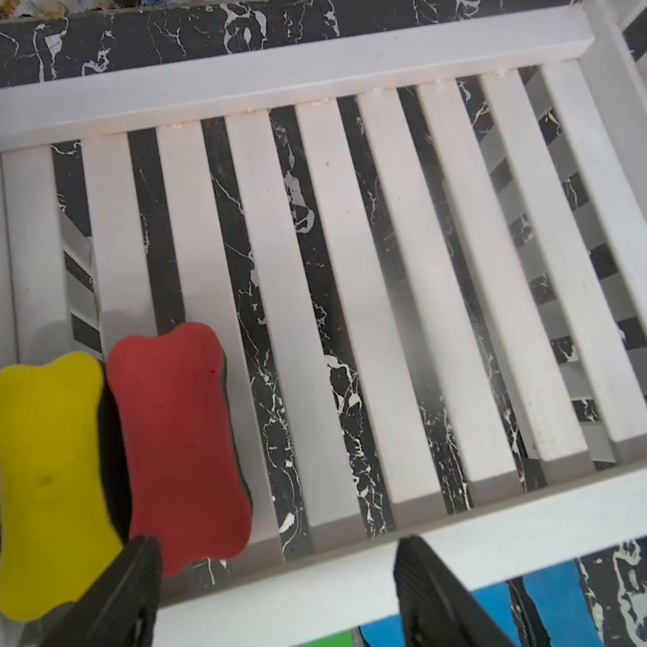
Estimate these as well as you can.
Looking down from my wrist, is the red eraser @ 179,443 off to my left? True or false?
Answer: True
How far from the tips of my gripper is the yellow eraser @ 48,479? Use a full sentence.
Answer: The straight-line distance between the gripper tips and the yellow eraser @ 48,479 is 7.5 cm.
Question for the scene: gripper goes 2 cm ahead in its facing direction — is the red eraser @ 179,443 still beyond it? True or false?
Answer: True
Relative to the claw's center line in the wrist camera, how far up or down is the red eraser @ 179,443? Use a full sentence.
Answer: In end-effector coordinates, the vertical delta from the gripper's pointing axis to the red eraser @ 179,443 is 0.6 cm up.
